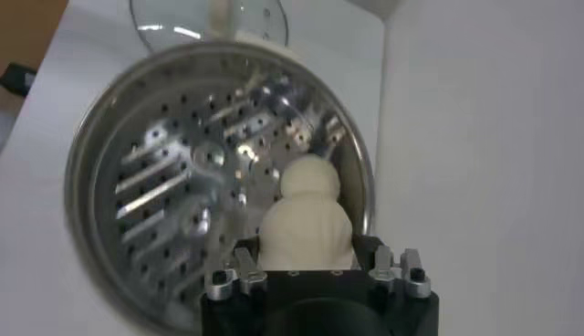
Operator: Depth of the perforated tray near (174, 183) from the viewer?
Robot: 329 mm
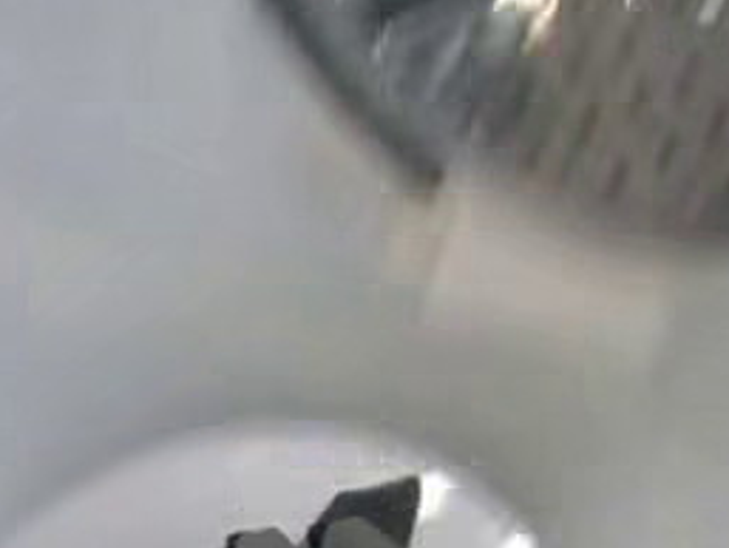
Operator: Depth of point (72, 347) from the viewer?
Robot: 458 mm
